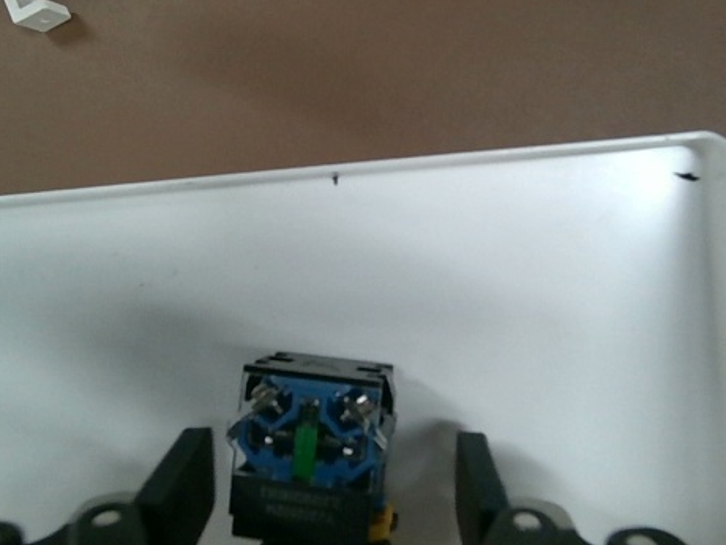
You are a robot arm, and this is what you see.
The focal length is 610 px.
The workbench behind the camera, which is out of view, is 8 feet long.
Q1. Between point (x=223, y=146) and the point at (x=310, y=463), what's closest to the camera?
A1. point at (x=310, y=463)

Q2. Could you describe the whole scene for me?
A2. A white tray with a raised rim and a few dark marks sits on a brown surface. Inside it, between two black gripper fingers, is a blocky part that looks electrical, with blue, black, green and yellow areas and metal screws. A small piece of a white object shows in the top left corner.

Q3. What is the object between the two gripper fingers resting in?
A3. A white tray

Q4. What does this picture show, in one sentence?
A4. It shows a gripper's black fingers on either side of a small blue and black electrical-looking part in a white tray on a brown surface.

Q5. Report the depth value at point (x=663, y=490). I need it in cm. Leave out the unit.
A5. 16.5

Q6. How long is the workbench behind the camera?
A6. The workbench behind the camera is 8 feet long.

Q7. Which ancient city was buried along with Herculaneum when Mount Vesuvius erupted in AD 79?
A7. Pompeii

